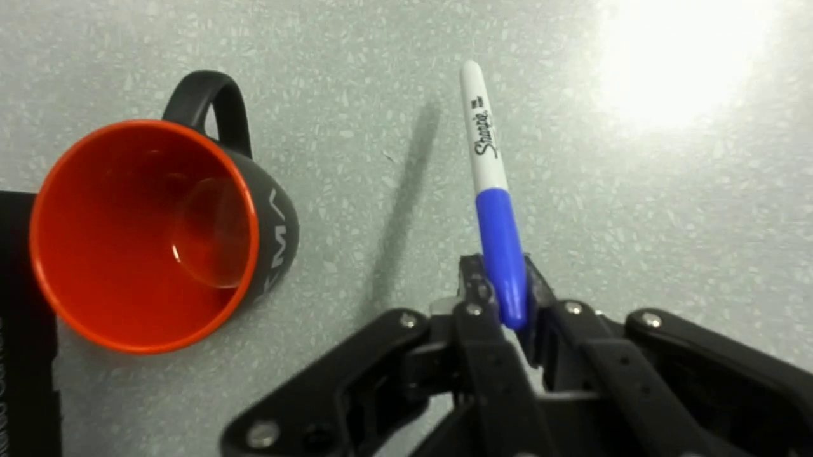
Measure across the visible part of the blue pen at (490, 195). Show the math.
Real span ≈ 1.1 cm
Opposite edges: (476, 198), (508, 192)
Apparent span = √((508 − 476)² + (198 − 192)²) = 33 px
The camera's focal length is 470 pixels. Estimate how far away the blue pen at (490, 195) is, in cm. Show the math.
Distance from the camera = focal length × real span / apparent span = 470 × 1.1 / 33 = 15.7 cm
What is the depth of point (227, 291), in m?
0.245
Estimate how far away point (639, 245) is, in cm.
24.6
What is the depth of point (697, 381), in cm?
10.7
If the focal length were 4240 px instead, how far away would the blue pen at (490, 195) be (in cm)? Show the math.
Distance from the camera = focal length × real span / apparent span = 4240 × 1.1 / 33 = 141.3 cm
